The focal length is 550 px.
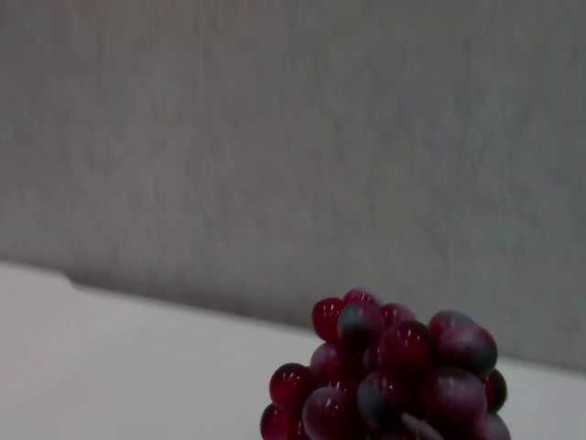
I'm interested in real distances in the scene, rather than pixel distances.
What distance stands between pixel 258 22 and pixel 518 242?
0.297 meters

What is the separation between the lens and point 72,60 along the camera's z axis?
1.917 ft

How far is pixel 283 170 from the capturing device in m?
0.538

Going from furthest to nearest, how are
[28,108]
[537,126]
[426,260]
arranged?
[28,108] > [426,260] > [537,126]

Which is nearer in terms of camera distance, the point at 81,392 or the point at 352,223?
the point at 81,392

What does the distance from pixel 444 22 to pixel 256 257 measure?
28.6 cm

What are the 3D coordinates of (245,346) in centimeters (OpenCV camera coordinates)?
(-5.0, 11.9, 52.4)

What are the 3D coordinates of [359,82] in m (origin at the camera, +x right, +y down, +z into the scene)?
(0.052, -0.121, 0.484)

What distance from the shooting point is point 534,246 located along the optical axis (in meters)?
0.463

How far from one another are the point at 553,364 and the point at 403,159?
217mm

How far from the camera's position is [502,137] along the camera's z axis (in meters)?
0.451

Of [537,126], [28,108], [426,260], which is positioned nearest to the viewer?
[537,126]

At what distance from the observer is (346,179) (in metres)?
0.516

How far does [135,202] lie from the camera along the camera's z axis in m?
0.619

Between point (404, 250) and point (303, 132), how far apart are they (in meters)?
0.144

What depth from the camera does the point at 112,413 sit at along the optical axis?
1.383ft

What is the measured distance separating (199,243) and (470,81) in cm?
32.1

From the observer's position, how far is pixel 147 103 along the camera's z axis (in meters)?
0.573

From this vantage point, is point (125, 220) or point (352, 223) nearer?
point (352, 223)

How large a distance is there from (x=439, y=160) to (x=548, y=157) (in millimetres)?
85

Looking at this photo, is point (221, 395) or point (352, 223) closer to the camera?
point (221, 395)

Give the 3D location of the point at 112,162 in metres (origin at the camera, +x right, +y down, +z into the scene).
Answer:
(-0.205, -0.064, 0.612)

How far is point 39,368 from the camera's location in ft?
1.572
